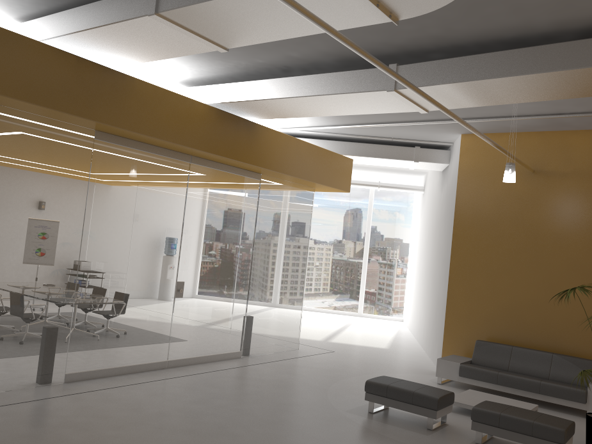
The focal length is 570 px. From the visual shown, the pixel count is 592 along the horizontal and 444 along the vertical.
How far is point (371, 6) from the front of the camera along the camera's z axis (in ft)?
15.7

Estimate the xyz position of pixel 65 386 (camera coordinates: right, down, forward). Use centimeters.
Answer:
(-289, 206, 716)

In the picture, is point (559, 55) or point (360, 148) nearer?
point (559, 55)

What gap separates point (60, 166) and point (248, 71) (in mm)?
2926

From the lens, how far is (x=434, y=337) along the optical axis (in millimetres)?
11675

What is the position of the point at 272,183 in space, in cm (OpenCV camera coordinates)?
(-44, -71, 1047)

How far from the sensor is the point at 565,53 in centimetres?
565

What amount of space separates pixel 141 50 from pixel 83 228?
2426mm

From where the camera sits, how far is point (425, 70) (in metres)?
6.53

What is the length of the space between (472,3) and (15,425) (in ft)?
19.8

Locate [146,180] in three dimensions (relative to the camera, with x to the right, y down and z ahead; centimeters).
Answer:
(-214, -60, 817)

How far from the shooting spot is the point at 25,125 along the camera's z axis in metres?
6.69

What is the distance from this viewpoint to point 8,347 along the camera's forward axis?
21.9ft

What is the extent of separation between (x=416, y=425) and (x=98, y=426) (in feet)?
12.2

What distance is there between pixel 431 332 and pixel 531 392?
3633mm

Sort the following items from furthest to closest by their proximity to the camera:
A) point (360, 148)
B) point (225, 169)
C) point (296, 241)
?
point (360, 148) > point (296, 241) > point (225, 169)

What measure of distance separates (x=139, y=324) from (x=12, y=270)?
2.09m

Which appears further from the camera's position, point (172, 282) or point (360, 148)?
point (360, 148)

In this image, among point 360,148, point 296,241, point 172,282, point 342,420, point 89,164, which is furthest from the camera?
point 360,148

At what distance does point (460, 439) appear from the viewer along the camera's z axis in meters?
6.62

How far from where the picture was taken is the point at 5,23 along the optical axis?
23.5 ft

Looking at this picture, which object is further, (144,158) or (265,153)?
(265,153)

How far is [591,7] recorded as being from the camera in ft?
17.1
